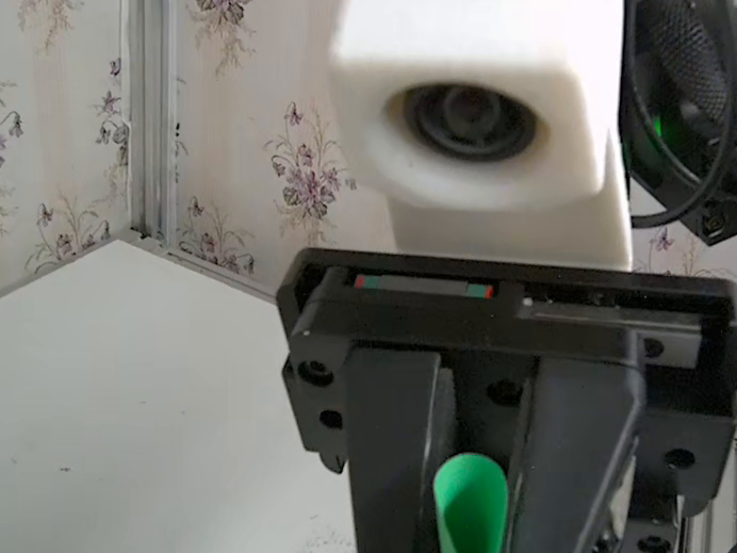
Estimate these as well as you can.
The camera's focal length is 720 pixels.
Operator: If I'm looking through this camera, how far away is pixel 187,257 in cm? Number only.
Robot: 100.6
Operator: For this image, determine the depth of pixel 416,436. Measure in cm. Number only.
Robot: 13.8
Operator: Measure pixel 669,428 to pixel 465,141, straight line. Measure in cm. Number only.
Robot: 8.6
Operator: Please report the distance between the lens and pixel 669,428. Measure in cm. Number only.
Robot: 14.7
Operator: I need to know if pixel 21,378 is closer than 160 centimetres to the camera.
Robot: Yes.
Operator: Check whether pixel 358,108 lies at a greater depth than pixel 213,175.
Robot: No.
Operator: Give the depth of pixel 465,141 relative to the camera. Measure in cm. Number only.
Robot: 9.9
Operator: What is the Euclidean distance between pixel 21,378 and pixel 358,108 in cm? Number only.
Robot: 68.4
